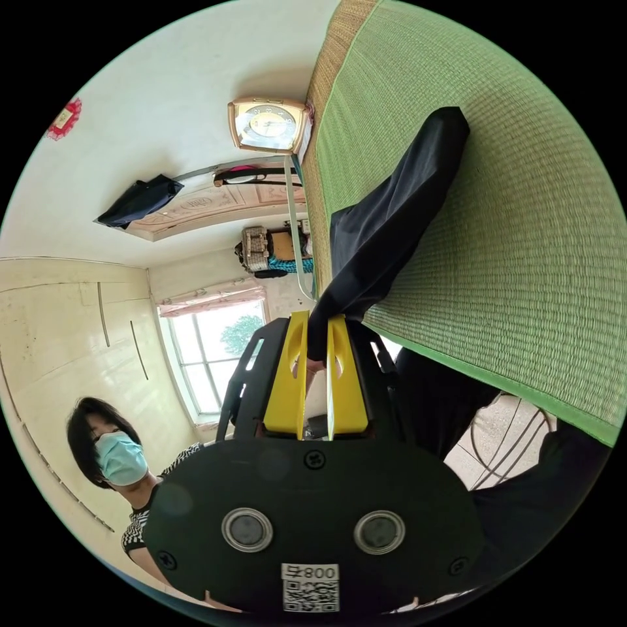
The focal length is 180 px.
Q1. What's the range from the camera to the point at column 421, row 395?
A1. 0.251 metres

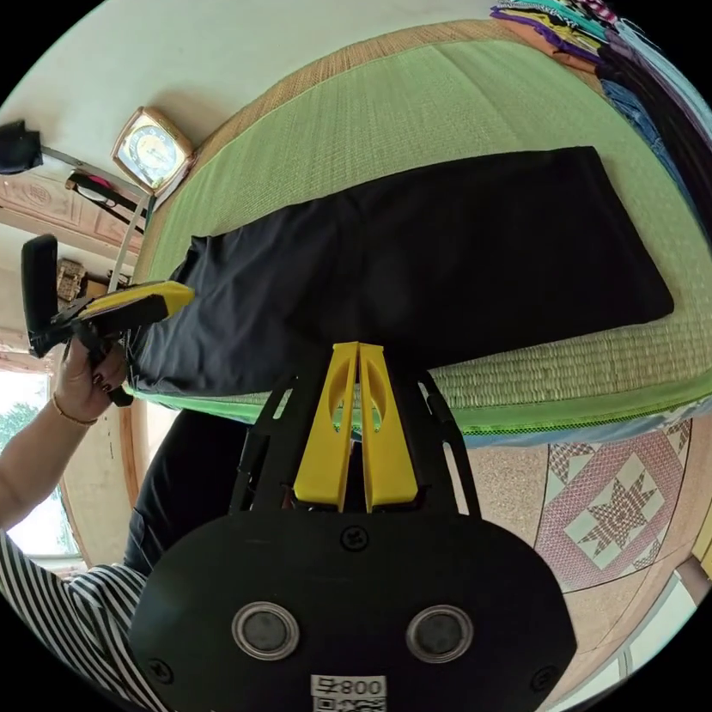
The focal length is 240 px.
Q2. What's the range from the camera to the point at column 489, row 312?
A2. 0.143 metres

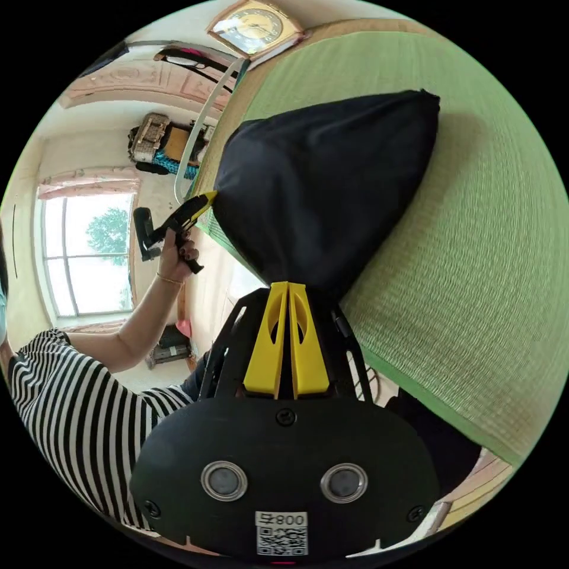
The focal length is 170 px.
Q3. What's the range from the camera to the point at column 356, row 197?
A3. 0.132 metres

